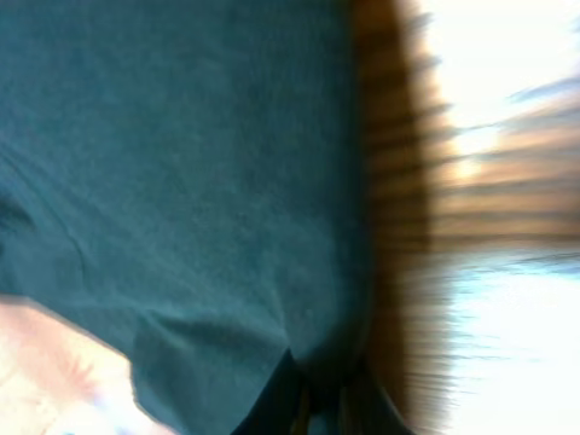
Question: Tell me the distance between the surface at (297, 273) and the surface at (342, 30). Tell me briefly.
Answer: Estimated: 2.3 inches.

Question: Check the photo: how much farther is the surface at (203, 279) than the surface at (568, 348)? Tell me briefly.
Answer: 2.4 inches, approximately.

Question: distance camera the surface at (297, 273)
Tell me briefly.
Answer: Estimated at 4.0 inches.

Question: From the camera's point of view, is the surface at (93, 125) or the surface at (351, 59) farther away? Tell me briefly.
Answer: It's the surface at (93, 125).

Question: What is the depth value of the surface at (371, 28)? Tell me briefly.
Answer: Around 3.1 inches.

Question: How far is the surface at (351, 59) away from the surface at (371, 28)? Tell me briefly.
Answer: Roughly 0.3 inches.

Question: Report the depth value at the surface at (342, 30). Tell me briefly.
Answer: Maybe 3.2 inches.

